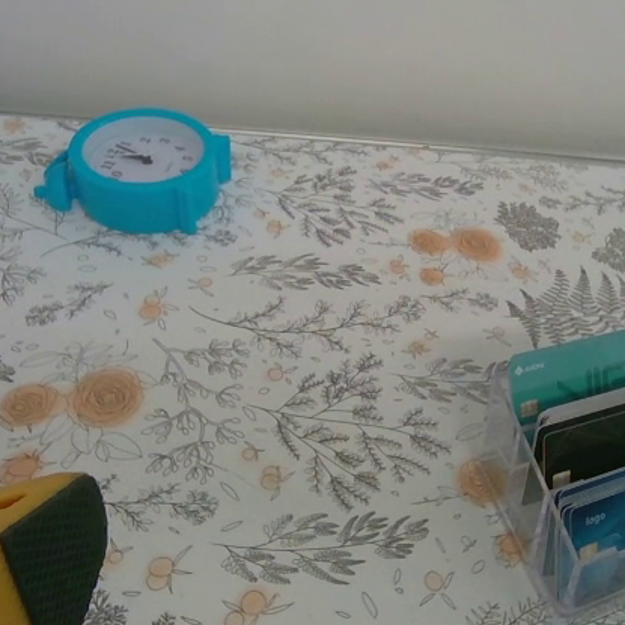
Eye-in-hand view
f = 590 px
(1) If a hook dragged the card stand at (580, 586) horizontally until it reached the nearer side edge of the picture, would it move left or right?
A: right B: left
Solution: A
(2) Sorting the image centre and the blue credit card at (619, 520) by x ascending, which comes first, the object or the centre?
A: the object B: the centre
Solution: B
